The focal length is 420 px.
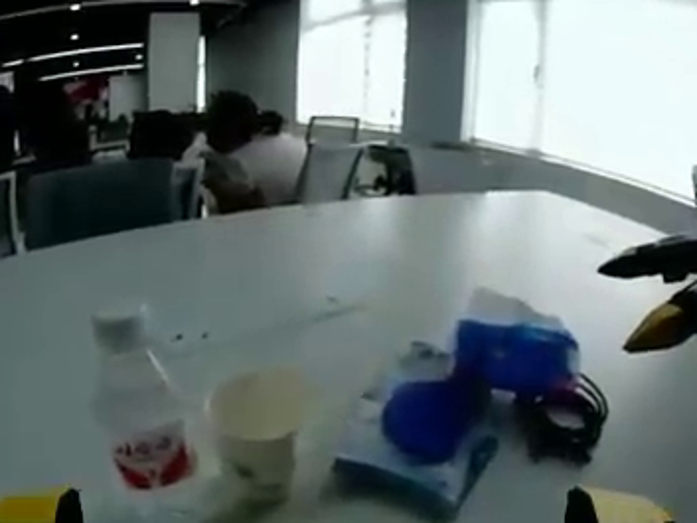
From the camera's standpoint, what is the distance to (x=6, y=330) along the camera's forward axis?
49.7 cm

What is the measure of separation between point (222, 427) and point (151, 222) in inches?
39.03

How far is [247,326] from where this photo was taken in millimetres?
526

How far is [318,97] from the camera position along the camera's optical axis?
13.097 feet

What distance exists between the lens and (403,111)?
3072mm

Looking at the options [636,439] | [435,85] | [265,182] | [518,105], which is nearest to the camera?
[636,439]

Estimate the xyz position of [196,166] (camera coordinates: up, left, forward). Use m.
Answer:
(0.278, 0.436, 1.131)

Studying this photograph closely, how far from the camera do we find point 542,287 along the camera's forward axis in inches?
25.01

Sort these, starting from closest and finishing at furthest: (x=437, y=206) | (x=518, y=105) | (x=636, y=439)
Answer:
(x=636, y=439)
(x=437, y=206)
(x=518, y=105)

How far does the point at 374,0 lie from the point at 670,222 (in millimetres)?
2812

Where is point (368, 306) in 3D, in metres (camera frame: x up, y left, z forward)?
(-0.062, -0.027, 0.573)

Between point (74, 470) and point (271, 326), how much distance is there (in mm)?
303

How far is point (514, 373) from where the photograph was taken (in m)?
0.386

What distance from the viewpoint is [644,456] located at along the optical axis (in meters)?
0.292

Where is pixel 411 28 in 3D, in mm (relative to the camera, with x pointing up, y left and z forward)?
(1755, -465, 2763)

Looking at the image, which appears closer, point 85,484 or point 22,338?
point 85,484

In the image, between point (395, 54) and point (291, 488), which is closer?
point (291, 488)

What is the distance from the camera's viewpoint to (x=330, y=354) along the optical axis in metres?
0.469

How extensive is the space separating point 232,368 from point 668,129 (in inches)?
87.76

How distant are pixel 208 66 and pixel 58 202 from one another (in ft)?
17.055

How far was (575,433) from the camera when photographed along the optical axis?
33.3 centimetres

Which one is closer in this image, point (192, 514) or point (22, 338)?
point (192, 514)

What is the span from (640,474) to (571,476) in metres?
0.076
